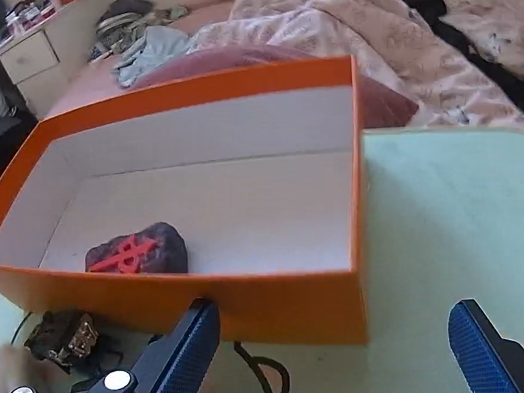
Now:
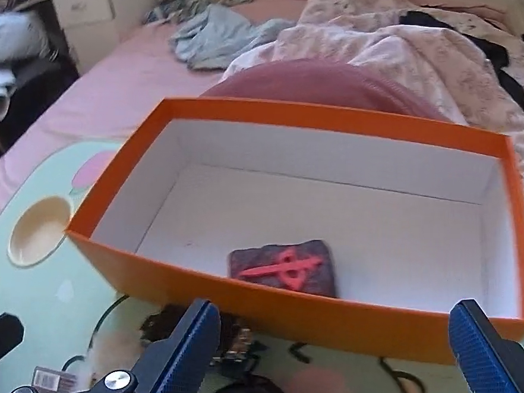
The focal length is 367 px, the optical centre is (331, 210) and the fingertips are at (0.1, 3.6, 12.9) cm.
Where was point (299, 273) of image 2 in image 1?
[134, 259]
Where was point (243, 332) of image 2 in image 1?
[84, 326]
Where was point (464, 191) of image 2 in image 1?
[333, 137]
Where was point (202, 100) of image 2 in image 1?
[73, 111]
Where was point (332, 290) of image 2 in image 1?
[166, 272]
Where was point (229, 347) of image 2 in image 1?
[69, 342]
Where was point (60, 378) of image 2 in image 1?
out of view
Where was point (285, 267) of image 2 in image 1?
[124, 255]
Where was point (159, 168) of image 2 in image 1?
[47, 189]
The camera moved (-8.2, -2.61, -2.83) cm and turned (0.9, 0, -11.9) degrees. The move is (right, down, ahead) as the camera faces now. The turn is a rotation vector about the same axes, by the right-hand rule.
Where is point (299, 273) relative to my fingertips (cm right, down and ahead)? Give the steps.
Match in image 1: (134, 259)
Lens distortion: too large to triangulate
Estimated depth ~ 18.5 cm
Right of the camera = (x - centre x) * depth / focal length = (299 - 331) * 18.5 / 367 = -1.6 cm
Down from the camera = (y - centre y) * depth / focal length = (273 - 210) * 18.5 / 367 = 3.2 cm
Offset = (right, down, depth) - fingertips = (-1.6, 3.2, 18.5) - (0.1, 3.6, 12.9) = (-1.7, -0.4, 5.6) cm
Is that point where the fingertips would close? no
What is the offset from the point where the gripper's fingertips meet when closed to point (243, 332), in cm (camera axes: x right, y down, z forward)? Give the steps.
Match in image 1: (84, 326)
Lens distortion: too large to triangulate
Estimated depth ~ 16.5 cm
Right of the camera ~ -4.2 cm
Down from the camera ~ 5.8 cm
Offset = (right, down, depth) - fingertips = (-4.2, 5.8, 16.5) - (0.1, 3.6, 12.9) = (-4.3, 2.2, 3.6) cm
Is that point where the fingertips would close? no
